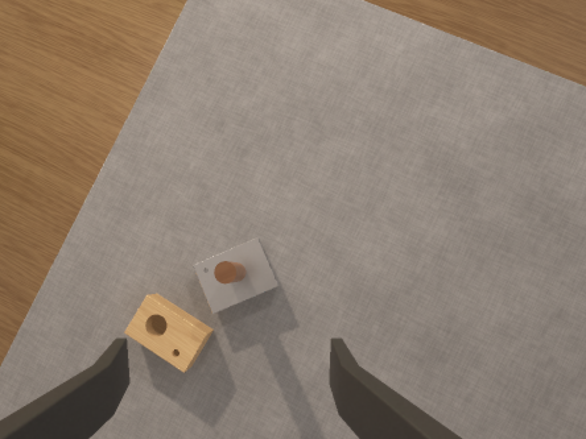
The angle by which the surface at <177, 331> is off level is 0 deg.
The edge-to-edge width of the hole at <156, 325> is 0.020 m.
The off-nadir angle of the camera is 7 deg.
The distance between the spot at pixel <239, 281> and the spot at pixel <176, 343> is 0.077 m.
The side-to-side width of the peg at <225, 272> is 0.017 m.
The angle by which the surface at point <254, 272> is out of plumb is 90 deg.
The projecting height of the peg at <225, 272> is 0.058 m.
